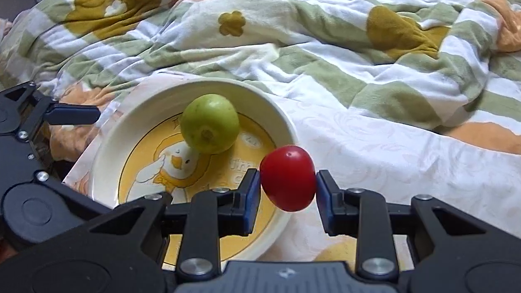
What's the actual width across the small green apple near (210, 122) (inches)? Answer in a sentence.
A gripper closing on the small green apple near (210, 122) needs an opening of about 2.0 inches.
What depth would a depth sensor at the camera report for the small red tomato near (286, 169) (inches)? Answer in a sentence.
The depth at the small red tomato near (286, 169) is 5.4 inches.
